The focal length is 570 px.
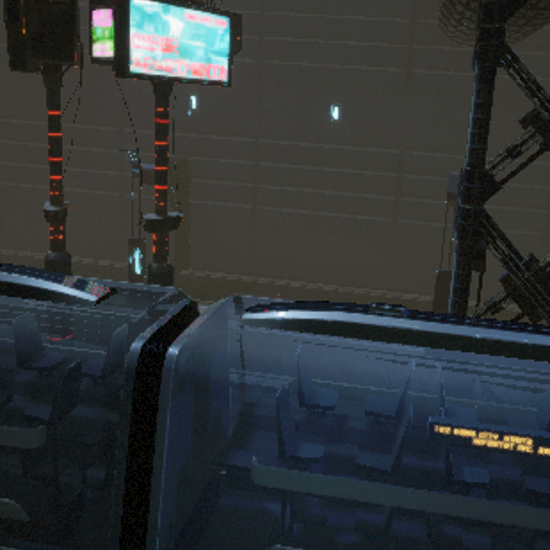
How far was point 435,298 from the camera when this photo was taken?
18.6m

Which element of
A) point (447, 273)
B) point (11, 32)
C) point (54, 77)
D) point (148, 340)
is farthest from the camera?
point (447, 273)

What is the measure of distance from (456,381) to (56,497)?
6.67 meters

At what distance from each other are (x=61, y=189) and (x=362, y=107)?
13.3 m

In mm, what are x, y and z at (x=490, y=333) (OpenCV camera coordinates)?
(2570, 671, 6617)

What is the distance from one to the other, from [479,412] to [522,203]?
616 inches

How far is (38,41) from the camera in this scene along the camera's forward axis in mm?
10707

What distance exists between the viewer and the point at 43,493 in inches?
383

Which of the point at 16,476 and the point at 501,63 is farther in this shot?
the point at 16,476

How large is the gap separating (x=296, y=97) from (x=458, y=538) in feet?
59.7

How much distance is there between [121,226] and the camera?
26205mm

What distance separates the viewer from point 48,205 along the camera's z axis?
1287 cm

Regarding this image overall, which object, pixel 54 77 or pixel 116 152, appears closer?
pixel 54 77

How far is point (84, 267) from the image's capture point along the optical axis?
25.5m

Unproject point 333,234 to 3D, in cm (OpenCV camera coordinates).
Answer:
(258, -183, 2394)

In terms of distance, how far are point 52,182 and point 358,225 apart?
13.5 metres

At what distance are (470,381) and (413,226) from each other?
40.5ft

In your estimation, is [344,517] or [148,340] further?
[344,517]

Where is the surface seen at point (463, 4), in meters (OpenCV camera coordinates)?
(4.83, -6.93, 13.47)

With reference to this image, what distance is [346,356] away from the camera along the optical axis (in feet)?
58.4

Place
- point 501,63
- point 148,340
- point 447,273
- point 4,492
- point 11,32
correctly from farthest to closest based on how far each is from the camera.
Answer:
1. point 447,273
2. point 11,32
3. point 4,492
4. point 501,63
5. point 148,340

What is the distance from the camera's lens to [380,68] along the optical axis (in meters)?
21.4

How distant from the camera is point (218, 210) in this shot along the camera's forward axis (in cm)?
2467
